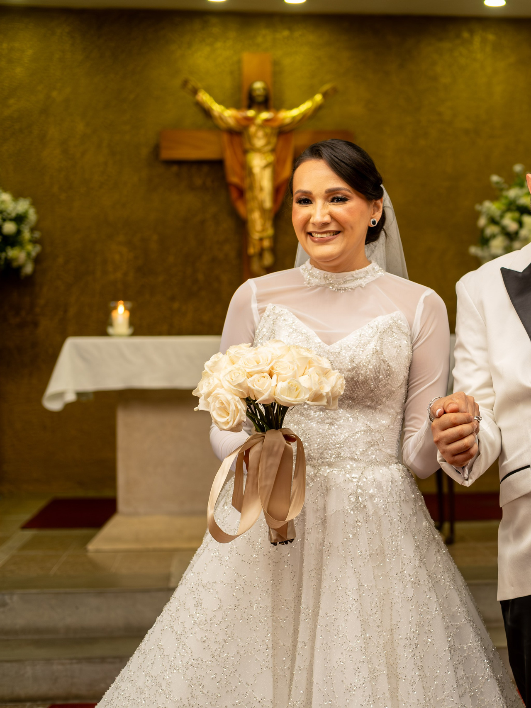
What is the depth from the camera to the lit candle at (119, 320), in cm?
765.0
